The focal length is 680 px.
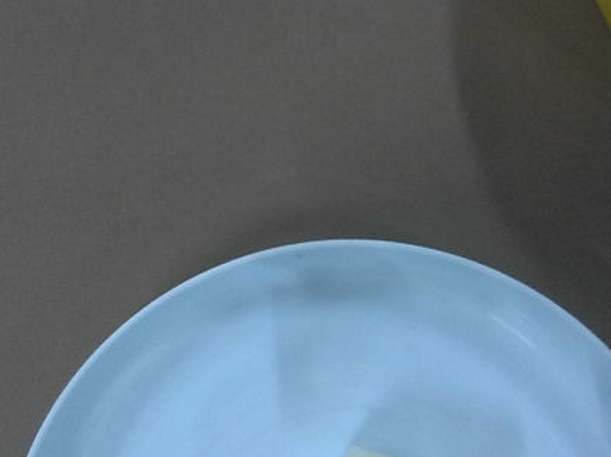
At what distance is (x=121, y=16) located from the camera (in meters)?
0.203

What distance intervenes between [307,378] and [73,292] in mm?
74

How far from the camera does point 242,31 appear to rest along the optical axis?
0.204m

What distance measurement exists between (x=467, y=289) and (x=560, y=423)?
47mm

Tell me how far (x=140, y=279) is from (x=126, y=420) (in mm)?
41

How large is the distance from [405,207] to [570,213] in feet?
0.159

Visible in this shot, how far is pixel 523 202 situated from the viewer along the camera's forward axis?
0.206 meters

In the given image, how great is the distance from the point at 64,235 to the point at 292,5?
0.320 ft

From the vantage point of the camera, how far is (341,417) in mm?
199

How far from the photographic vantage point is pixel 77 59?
7.98 inches

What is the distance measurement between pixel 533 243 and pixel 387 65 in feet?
0.224

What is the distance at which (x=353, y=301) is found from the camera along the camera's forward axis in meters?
0.197

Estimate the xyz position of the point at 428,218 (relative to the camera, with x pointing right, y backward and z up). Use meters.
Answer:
(0.036, -0.205, 0.003)

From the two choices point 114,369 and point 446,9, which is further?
point 446,9

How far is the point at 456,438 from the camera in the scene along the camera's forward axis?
0.200m

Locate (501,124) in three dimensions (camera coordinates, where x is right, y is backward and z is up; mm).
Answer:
(58, -206, 31)

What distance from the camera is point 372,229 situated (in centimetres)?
20.5

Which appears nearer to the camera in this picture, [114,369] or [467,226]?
[114,369]

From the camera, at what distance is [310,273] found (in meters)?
0.190

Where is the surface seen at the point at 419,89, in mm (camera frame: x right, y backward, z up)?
(34, -205, 42)
